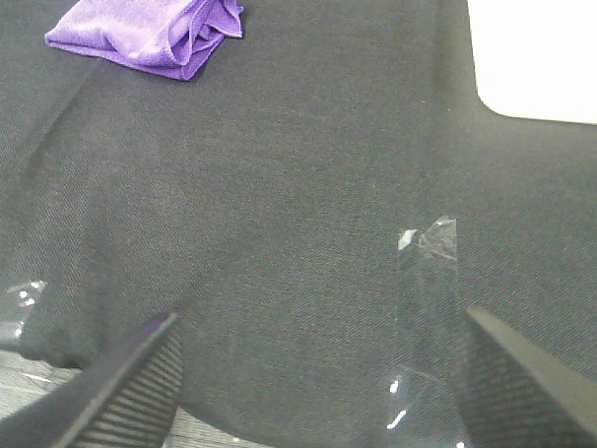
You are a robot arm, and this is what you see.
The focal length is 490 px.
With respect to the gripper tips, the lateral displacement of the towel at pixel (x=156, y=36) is 14.4 centimeters left.
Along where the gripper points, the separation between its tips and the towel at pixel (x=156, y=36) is 40.9 centimeters.
